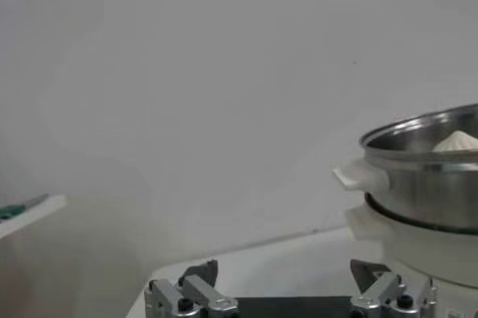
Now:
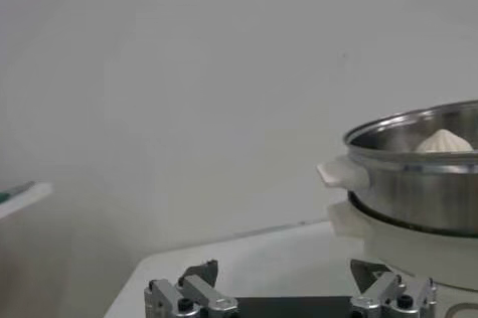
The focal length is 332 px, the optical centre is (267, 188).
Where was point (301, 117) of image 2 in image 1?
[312, 124]
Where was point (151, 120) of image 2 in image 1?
[164, 130]
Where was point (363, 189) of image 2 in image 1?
[383, 191]
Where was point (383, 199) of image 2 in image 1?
[403, 200]
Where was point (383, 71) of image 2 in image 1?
[394, 76]
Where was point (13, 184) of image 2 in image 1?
[28, 196]
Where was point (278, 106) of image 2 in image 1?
[289, 113]
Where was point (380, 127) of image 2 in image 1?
[396, 130]
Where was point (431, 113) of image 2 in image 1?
[446, 115]
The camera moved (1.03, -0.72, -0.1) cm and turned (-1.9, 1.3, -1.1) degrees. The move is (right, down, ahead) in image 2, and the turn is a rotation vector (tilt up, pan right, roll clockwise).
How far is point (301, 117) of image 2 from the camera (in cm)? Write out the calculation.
In image 1: (312, 124)
Lens distortion: small
Corrected for the turn = (312, 124) rotated by (1.9, -1.3, 1.1) degrees = (306, 114)
Disparity in x = 306 - 301 = 5 px, too small to triangulate
Depth ≈ 65.9 cm
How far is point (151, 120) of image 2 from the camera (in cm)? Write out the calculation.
In image 1: (164, 130)
Lens distortion: small
Corrected for the turn = (164, 130) rotated by (1.9, -1.3, 1.1) degrees = (156, 116)
Disparity in x = 156 - 151 = 5 px, too small to triangulate
Depth ≈ 64.9 cm
